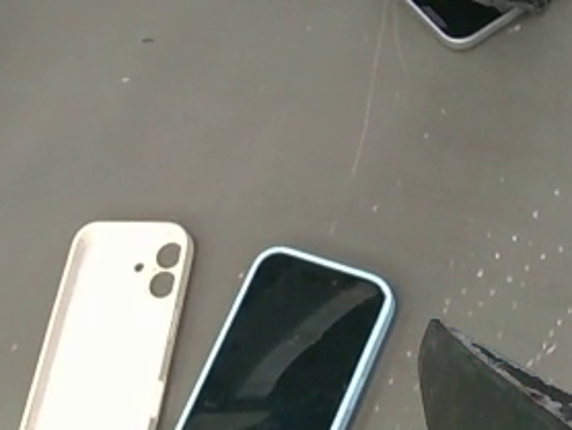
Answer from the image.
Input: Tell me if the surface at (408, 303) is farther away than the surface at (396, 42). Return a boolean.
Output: False
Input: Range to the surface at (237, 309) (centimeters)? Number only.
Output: 41.0
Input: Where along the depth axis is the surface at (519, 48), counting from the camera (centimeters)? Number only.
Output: 44.4
